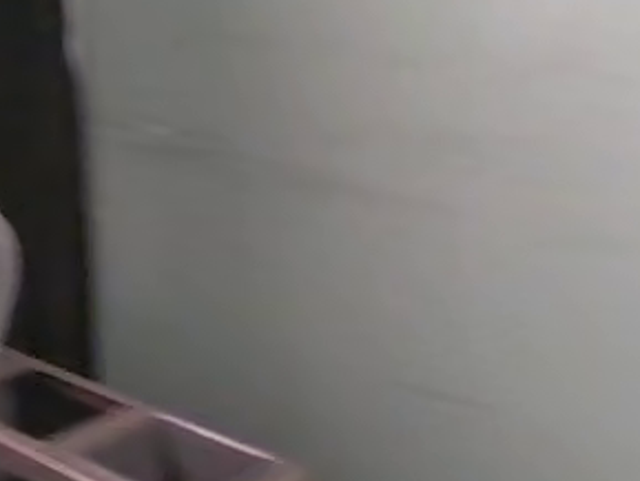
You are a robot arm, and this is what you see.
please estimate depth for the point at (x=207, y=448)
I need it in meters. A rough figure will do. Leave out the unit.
0.34

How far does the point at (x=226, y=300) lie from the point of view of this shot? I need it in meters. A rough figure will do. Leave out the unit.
1.02

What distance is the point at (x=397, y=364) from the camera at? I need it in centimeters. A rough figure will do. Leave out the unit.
92

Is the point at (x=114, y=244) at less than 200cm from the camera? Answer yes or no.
Yes

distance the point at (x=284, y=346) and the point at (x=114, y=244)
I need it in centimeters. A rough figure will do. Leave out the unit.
27

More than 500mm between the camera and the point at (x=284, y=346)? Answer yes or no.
Yes

